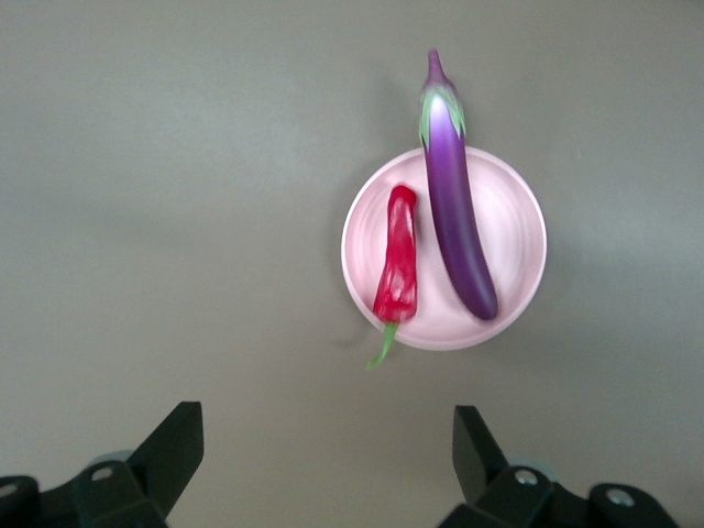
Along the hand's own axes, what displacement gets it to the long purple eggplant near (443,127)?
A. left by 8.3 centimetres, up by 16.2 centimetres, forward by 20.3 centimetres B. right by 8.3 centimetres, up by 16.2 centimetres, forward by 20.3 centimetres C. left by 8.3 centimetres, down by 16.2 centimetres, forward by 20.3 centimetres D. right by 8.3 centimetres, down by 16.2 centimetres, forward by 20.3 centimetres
B
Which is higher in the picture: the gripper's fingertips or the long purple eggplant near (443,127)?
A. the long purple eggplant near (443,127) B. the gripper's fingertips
A
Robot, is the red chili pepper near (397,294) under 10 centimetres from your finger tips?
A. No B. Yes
A
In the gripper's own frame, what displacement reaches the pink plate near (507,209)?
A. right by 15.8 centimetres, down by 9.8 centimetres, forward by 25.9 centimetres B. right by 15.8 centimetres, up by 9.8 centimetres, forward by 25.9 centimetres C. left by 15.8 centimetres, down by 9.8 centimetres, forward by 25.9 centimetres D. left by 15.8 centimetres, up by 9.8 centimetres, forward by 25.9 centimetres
B
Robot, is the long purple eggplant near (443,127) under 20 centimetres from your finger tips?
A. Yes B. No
B
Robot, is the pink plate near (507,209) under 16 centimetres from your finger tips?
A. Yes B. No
B
